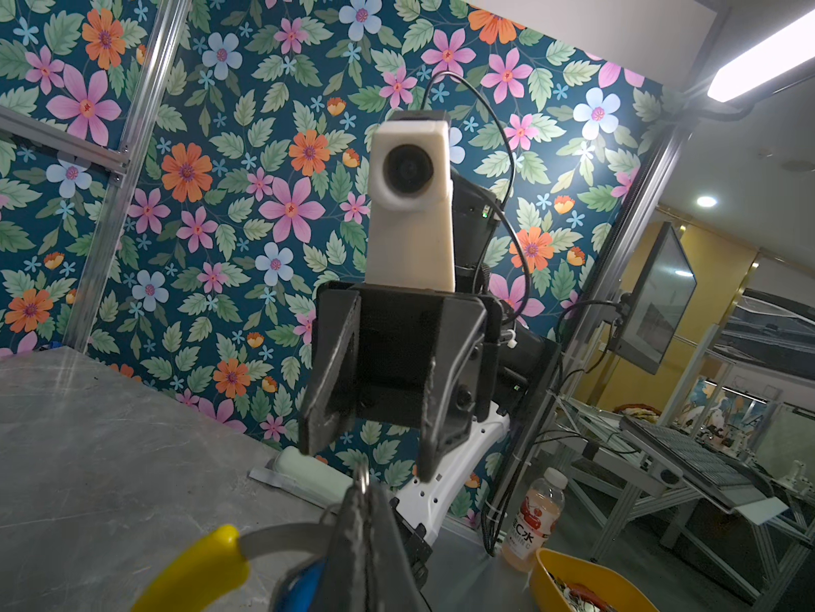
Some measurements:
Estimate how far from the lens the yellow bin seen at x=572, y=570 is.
approx. 68.0 centimeters

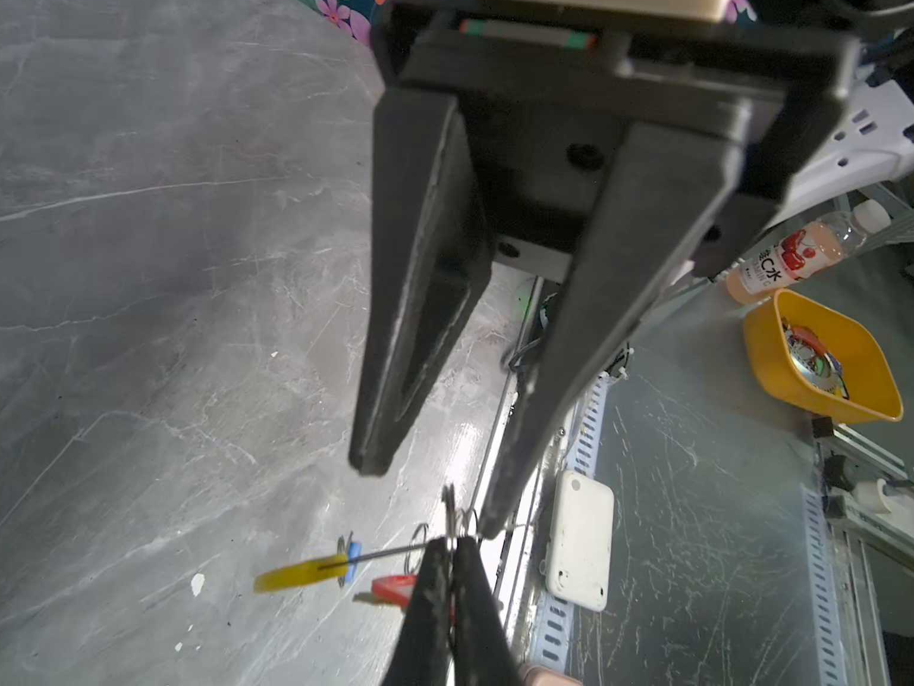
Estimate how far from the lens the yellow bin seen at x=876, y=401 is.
approx. 63.0 centimeters

